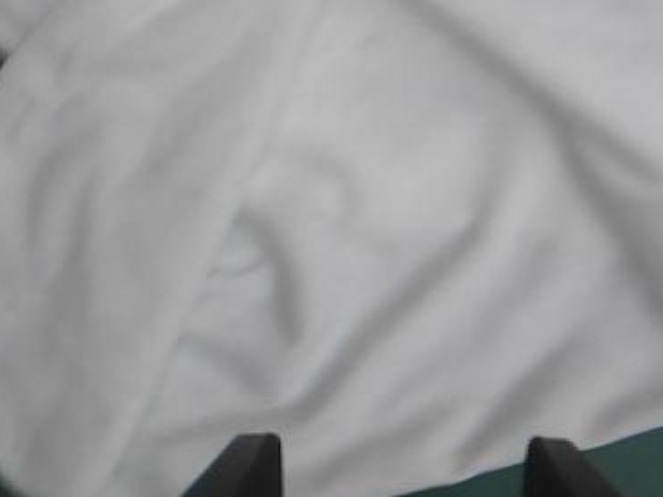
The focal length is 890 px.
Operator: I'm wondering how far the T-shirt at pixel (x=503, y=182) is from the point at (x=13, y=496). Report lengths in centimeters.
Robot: My estimate is 18cm.
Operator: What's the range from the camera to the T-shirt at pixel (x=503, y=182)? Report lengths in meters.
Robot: 0.27m from the camera.
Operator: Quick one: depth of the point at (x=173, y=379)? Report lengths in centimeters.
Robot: 27cm from the camera.
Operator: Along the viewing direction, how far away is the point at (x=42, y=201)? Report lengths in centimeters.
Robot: Somewhere near 28cm.
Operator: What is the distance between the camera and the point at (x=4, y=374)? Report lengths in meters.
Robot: Close to 0.28m.
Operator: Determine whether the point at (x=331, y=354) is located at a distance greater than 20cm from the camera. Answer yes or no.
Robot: Yes
